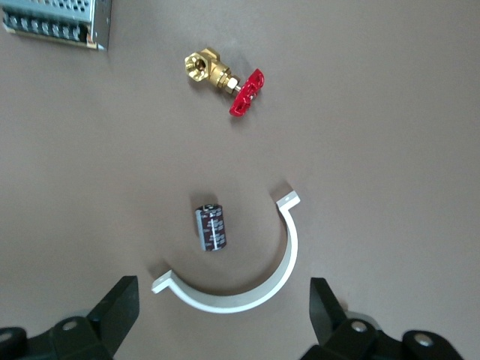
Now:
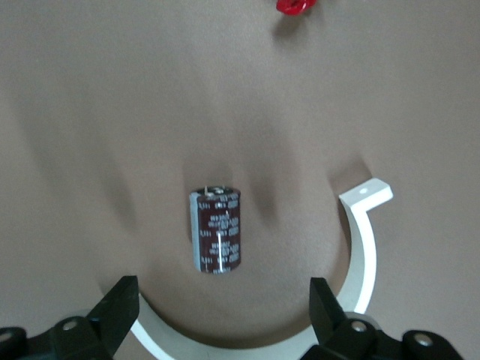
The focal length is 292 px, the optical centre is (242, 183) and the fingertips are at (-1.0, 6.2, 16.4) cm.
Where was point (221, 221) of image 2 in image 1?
[213, 223]
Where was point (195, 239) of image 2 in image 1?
[201, 234]
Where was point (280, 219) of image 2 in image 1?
[246, 218]
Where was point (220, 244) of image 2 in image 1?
[214, 235]
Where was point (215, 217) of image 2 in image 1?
[210, 221]
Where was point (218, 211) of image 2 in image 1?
[211, 218]
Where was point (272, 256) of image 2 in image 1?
[244, 238]
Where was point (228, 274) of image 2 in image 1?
[220, 250]
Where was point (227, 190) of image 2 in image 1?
[215, 206]
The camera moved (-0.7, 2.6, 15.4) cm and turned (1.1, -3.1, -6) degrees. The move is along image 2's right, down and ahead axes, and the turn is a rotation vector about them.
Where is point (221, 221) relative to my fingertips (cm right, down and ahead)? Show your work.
Match in image 1: (213, 223)
Lens distortion: small
Without the rotation = (213, 223) rotated by (-1.1, 3.1, 6) degrees = (224, 226)
Shift in y = 226 - 221 = 5 px, too small to triangulate
Depth ≈ 16.4 cm
Right of the camera = (x - centre x) × depth / focal length = (221 - 242) × 16.4 / 292 = -1.2 cm
Down from the camera = (y - centre y) × depth / focal length = (221 - 183) × 16.4 / 292 = 2.1 cm
Offset = (right, down, depth) - fingertips = (-1.2, 2.1, 16.4) - (-1.0, 6.2, 16.4) = (-0.2, -4.1, 0.0) cm
Between the fingers? no
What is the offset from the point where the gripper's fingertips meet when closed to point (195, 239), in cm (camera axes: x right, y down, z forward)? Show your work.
Match in image 1: (201, 234)
Lens distortion: small
Without the rotation = (201, 234) rotated by (-1.1, 3.1, 6) degrees = (211, 236)
Shift in x = 211 - 195 = 16 px
Pixels from centre = 211 - 242 = -31 px
Depth = (focal length × move right - pixels from centre × move ahead) / shift = (292 × (-0.7) - (-31) × 15.4) / 16 = (-204.4 - (-477.4)) / 16 = 273 / 16 = 17.1 cm
Right of the camera = (x - centre x) × depth / focal length = (195 - 242) × 17.1 / 292 = -2.8 cm
Down from the camera = (y - centre y) × depth / focal length = (239 - 183) × 17.1 / 292 = 3.3 cm
Offset = (right, down, depth) - fingertips = (-2.8, 3.3, 17.1) - (-1.0, 6.2, 16.4) = (-1.8, -2.9, 0.7) cm
Between the fingers? no
